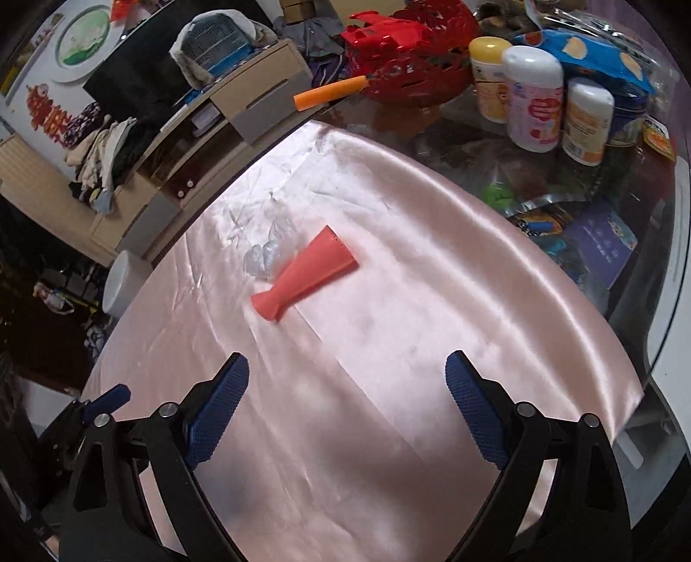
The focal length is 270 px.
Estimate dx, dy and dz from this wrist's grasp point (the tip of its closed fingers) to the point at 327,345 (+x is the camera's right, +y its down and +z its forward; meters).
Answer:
(-0.015, 0.011, 0.072)

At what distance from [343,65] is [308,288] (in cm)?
136.8

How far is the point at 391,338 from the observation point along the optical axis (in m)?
0.184

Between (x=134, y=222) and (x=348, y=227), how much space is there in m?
1.469

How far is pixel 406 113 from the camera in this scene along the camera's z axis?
0.988ft

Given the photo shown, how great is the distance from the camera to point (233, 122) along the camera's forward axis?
3.553 feet

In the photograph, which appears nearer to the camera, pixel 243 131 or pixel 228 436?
pixel 228 436

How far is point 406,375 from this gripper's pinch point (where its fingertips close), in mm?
61

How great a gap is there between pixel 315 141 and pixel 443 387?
0.323 meters

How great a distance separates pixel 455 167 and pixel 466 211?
0.171 m

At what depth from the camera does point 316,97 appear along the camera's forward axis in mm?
258

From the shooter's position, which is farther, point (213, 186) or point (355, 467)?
point (213, 186)

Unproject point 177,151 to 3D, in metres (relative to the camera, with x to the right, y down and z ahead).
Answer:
(-0.918, -0.730, 1.109)

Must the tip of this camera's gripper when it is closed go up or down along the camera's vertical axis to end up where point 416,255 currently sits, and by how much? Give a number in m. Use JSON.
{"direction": "up", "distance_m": 0.059}

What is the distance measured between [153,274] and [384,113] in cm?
47.1

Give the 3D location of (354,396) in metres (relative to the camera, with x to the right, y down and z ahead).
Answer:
(0.007, 0.079, 0.176)

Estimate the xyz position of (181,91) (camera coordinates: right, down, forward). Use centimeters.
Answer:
(-95.7, -112.6, 102.2)

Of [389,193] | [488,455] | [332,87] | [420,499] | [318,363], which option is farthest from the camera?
[332,87]

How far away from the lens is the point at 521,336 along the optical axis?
5.55 inches

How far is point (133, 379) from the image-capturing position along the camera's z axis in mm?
301

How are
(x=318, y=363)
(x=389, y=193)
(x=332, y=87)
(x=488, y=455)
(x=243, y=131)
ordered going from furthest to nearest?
1. (x=243, y=131)
2. (x=332, y=87)
3. (x=389, y=193)
4. (x=318, y=363)
5. (x=488, y=455)

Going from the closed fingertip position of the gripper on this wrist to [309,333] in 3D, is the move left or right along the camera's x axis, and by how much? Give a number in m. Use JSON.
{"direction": "left", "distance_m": 0.030}

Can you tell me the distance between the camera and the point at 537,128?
169 millimetres

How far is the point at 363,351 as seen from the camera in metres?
0.188

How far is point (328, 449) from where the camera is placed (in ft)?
0.543

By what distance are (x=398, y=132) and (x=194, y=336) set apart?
35.8 centimetres

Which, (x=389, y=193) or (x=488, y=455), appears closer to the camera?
(x=488, y=455)
